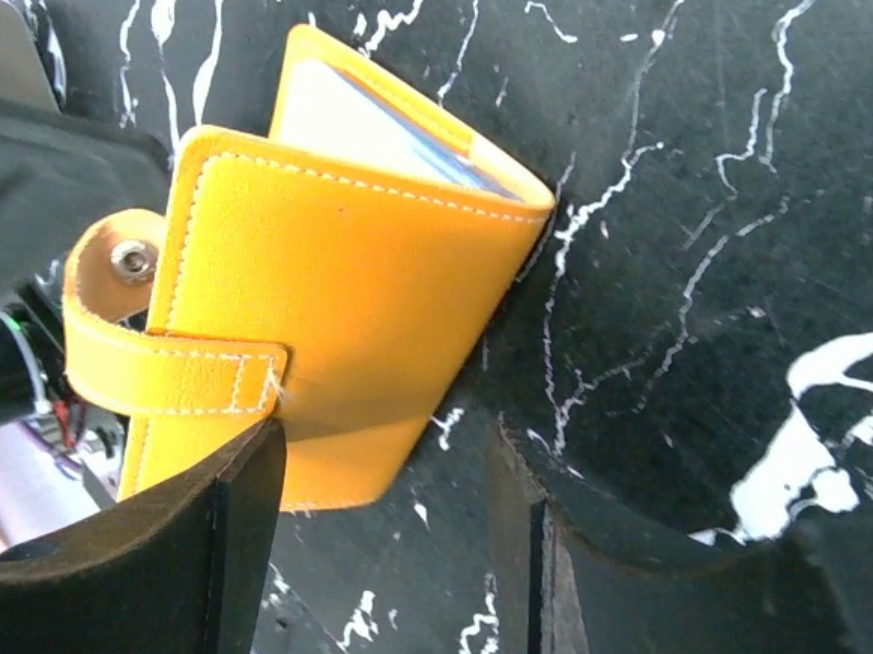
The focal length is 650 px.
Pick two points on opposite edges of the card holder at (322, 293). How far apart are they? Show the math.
True size ≈ 8.5 cm
Opposite edges: (137, 211), (439, 401)
Apparent size = √((439 − 137)² + (401 − 211)²) = 357 px
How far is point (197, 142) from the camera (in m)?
0.100
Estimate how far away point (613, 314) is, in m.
0.138
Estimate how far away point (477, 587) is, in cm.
19.4
